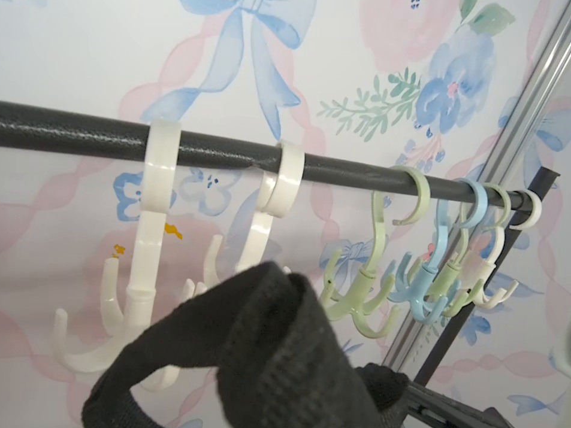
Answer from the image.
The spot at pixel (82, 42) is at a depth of 32.2 centimeters.
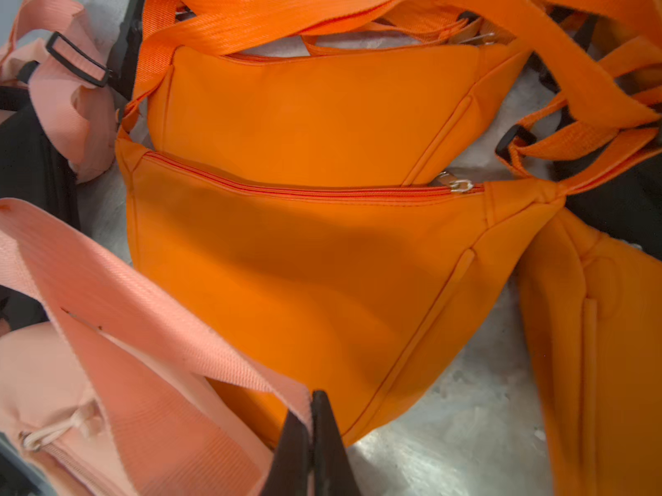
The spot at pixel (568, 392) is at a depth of 14.4 centimeters.
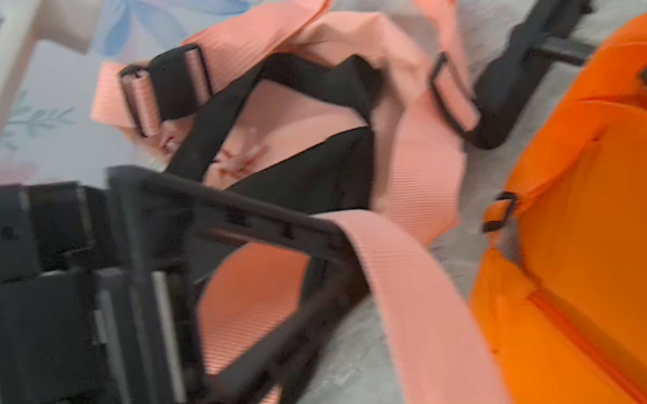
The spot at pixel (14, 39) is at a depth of 16.1 centimeters.
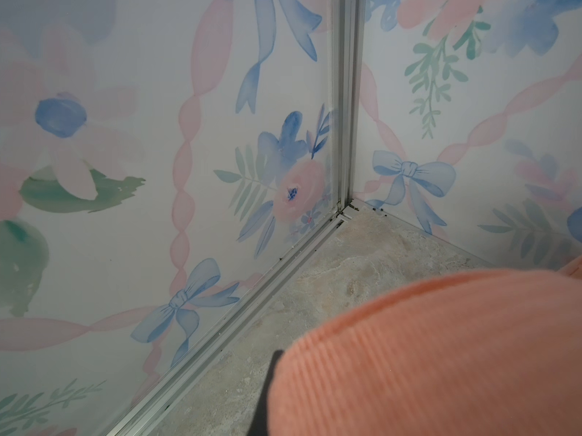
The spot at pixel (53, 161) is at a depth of 19.2 centimeters.
